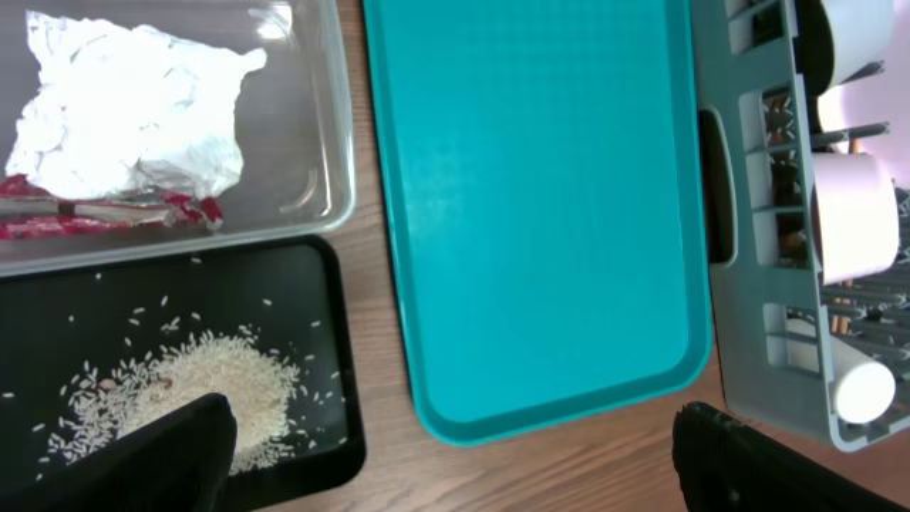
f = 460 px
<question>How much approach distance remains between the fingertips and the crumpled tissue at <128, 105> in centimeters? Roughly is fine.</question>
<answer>22 centimetres</answer>
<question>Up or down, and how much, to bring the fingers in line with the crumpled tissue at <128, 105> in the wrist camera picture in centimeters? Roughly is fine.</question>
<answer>3 centimetres up</answer>
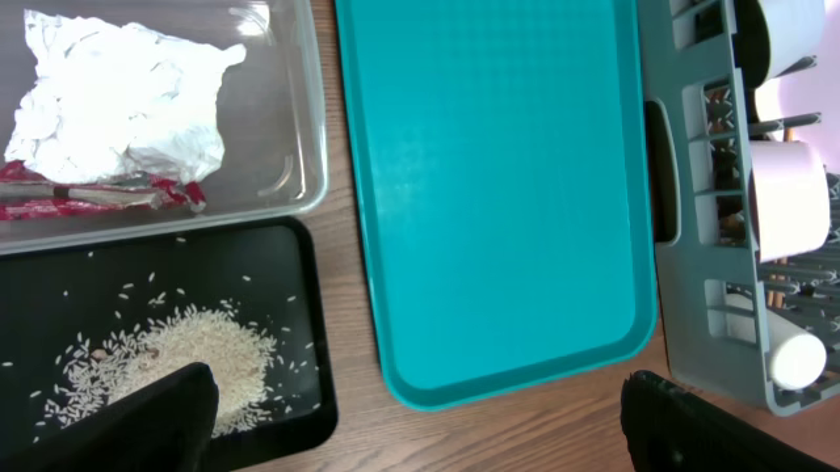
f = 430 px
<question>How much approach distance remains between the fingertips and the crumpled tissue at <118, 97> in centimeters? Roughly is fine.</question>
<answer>22 centimetres</answer>
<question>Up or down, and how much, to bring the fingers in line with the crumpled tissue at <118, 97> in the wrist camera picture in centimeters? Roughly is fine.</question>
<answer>3 centimetres up</answer>
